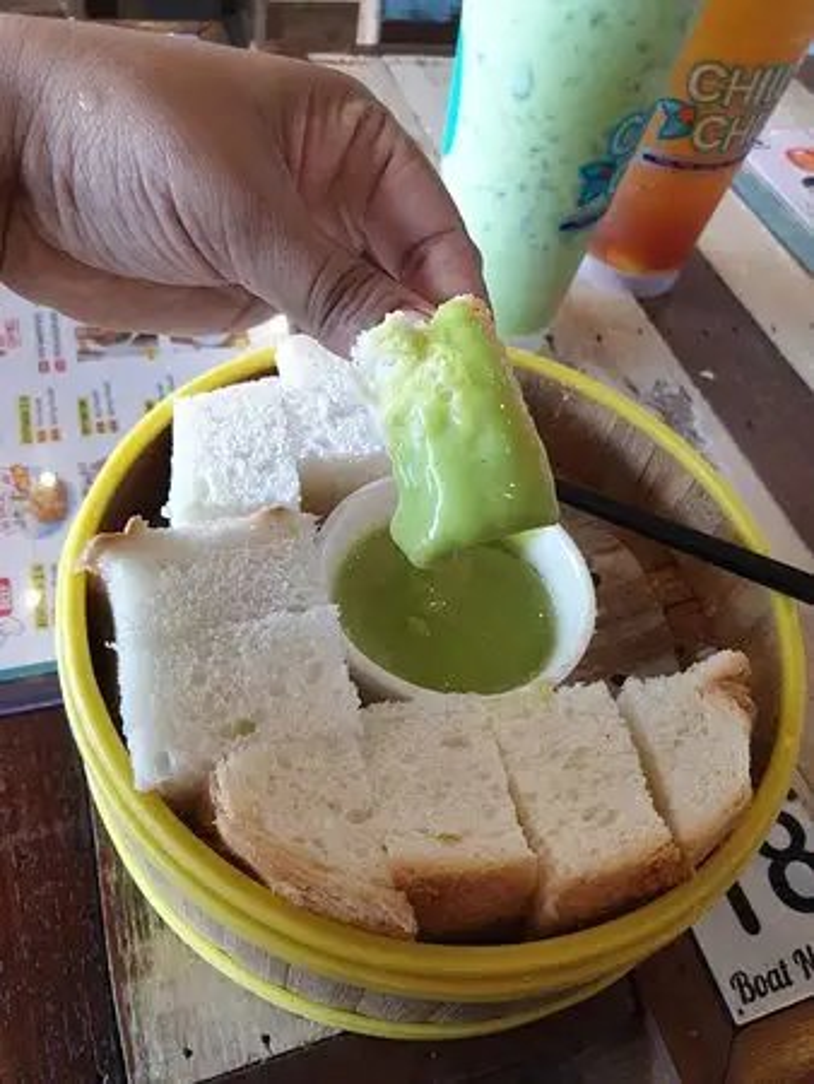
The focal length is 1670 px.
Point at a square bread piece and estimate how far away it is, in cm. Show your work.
Location: (446, 815)
Edge pixels: (413, 702), (482, 928)
Span in pixels = √((482 − 413)² + (928 − 702)²) = 236 px
Real span ≈ 5.0 cm
Depth = focal length × real span / span in pixels = 1670 × 5.0 / 236 = 35.4 cm
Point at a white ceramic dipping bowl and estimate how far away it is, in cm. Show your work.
Location: (526, 545)
Edge pixels: (321, 555), (596, 613)
Span in pixels = √((596 − 321)² + (613 − 555)²) = 281 px
Real span ≈ 6.8 cm
Depth = focal length × real span / span in pixels = 1670 × 6.8 / 281 = 40.4 cm
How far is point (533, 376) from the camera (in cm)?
43.8
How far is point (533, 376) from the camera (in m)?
0.44
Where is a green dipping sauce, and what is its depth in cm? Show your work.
Location: (446, 615)
Edge pixels: (335, 588), (552, 641)
Span in pixels = √((552 − 335)² + (641 − 588)²) = 223 px
Real span ≈ 5.3 cm
Depth = focal length × real span / span in pixels = 1670 × 5.3 / 223 = 39.7 cm
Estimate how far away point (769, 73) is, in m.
0.45
